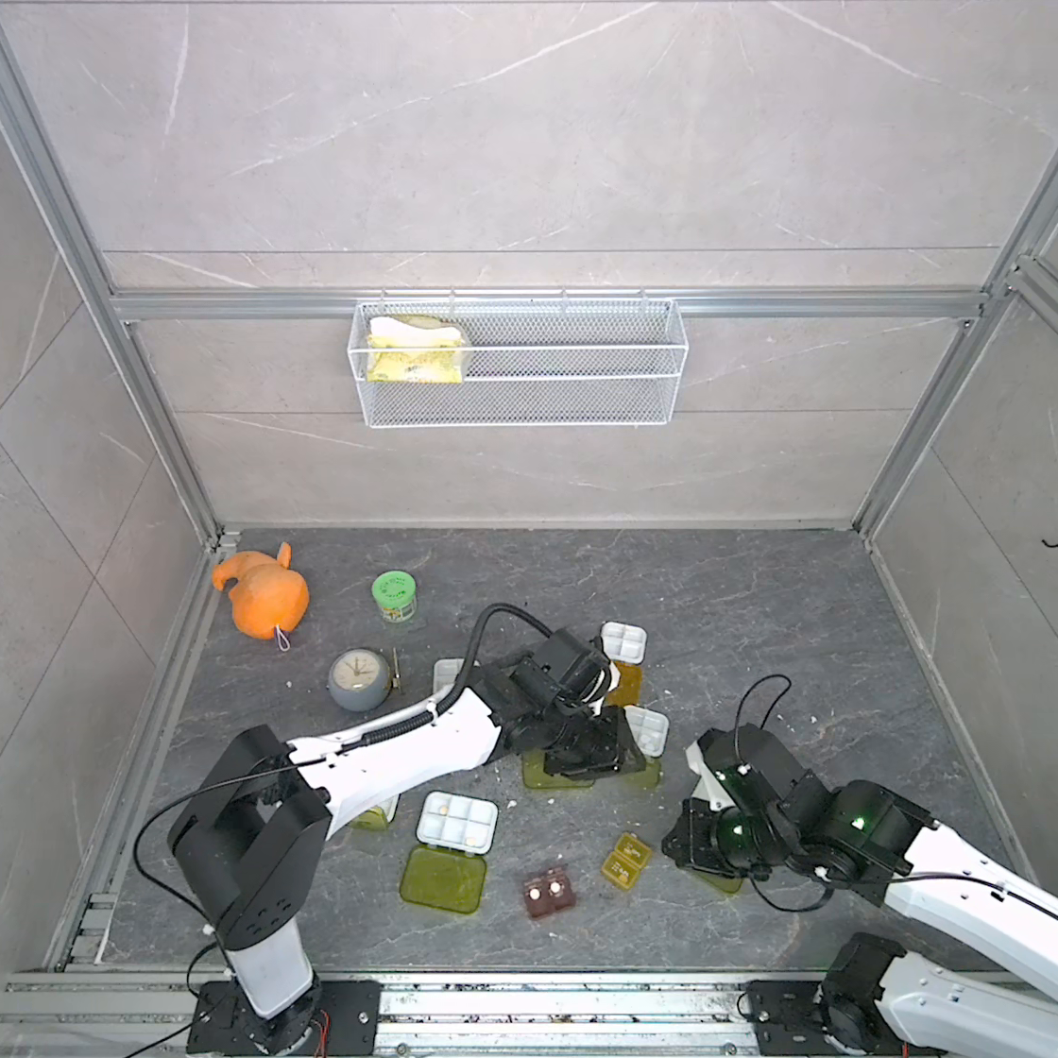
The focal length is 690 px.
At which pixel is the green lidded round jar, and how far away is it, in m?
(394, 591), 1.076 m
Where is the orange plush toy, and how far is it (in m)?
(268, 596), 1.030 m
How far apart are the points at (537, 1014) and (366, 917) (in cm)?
22.5
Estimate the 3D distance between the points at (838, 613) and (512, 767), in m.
0.60
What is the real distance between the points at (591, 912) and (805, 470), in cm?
80.5
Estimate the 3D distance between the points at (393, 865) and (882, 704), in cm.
73.2
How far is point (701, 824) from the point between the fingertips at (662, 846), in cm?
10.4
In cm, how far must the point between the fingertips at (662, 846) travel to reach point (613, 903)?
12.2
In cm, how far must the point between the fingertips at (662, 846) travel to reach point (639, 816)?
12.5
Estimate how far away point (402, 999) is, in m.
0.77
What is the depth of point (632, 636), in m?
1.07
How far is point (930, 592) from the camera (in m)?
1.11
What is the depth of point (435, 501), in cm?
122.2
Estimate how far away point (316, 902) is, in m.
0.83
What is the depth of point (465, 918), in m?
0.82
